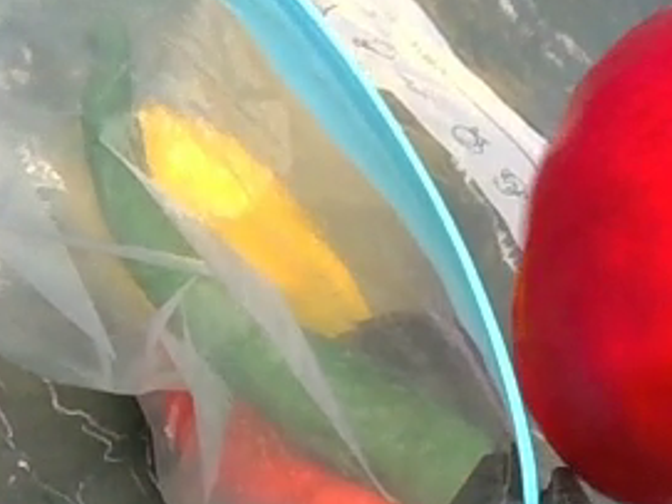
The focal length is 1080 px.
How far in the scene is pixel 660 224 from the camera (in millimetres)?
119

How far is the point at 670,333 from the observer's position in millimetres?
117

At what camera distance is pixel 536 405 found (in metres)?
0.137

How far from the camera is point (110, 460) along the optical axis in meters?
0.361

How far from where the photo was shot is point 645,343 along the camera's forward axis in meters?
0.119
